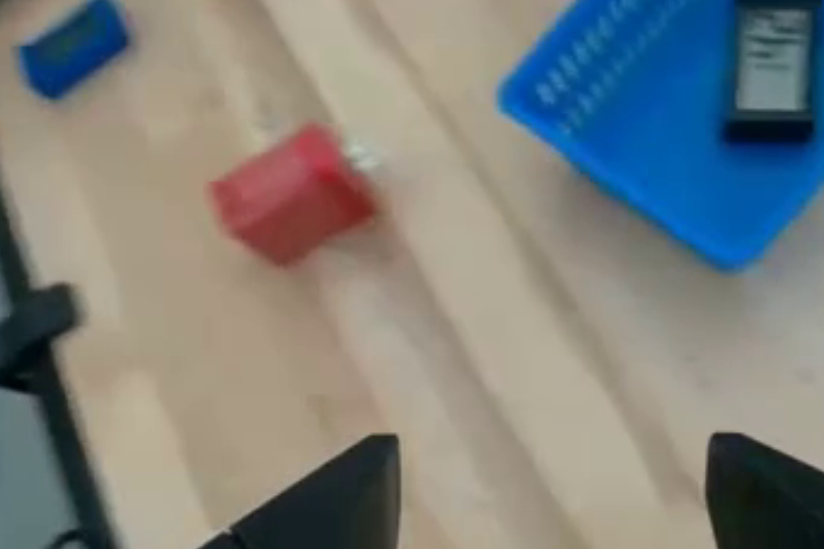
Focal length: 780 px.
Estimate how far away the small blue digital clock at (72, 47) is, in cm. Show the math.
Physical span ≈ 6.5 cm
Edges: (27, 81), (119, 14)
Apparent span = √((119 - 27)² + (81 - 14)²) = 114 px
Depth = focal length × physical span / apparent span = 780 × 6.5 / 114 = 44.5 cm
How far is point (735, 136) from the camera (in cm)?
31.3
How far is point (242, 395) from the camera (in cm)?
35.7
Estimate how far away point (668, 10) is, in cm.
32.4
